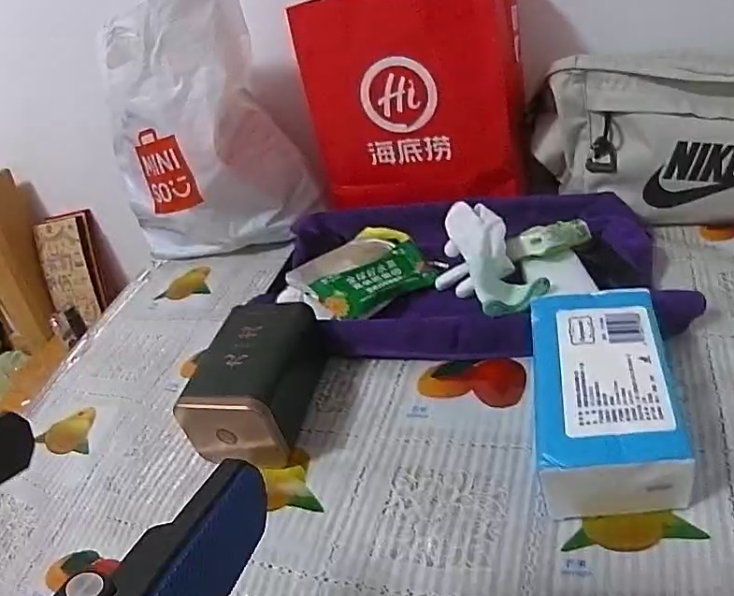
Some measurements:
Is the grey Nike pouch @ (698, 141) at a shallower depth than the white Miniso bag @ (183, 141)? yep
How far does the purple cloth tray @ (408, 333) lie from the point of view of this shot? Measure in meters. about 0.460 meters
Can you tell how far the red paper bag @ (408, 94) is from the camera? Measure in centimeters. about 58.7 centimeters
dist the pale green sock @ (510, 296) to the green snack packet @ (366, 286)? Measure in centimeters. about 13.2 centimeters
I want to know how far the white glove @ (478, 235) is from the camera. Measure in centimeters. about 47.7 centimeters
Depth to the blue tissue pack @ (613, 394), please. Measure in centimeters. about 31.3 centimeters
